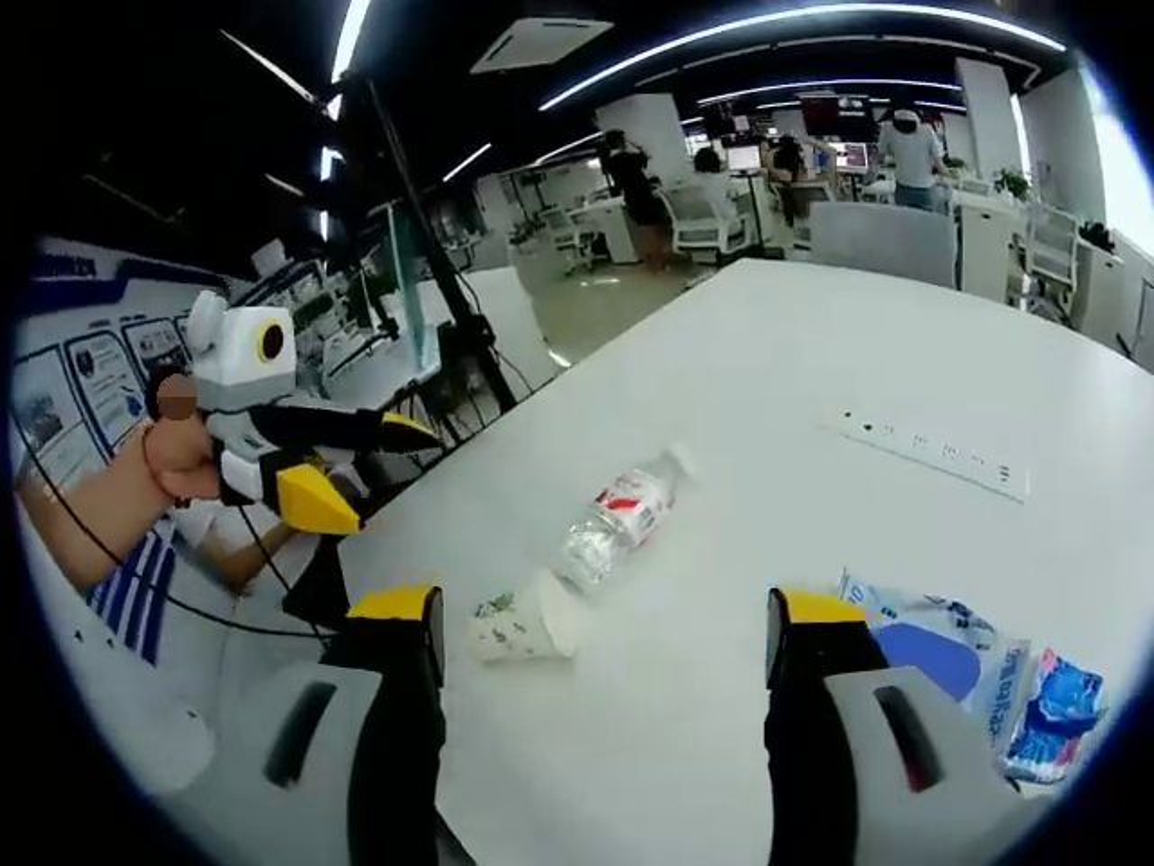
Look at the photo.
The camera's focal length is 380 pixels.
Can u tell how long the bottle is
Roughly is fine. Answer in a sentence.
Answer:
The span of the bottle along its longest direction is 17 centimeters.
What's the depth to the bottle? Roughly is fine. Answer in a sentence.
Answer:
The photo places the bottle at a depth of 34 centimeters.
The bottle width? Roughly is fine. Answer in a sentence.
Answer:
A grasp on the bottle requires a jaw opening of about 6 centimeters.
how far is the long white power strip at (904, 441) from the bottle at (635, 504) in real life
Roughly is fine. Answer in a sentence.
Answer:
From the bottle at (635, 504) to the long white power strip at (904, 441) it is 32 centimeters.
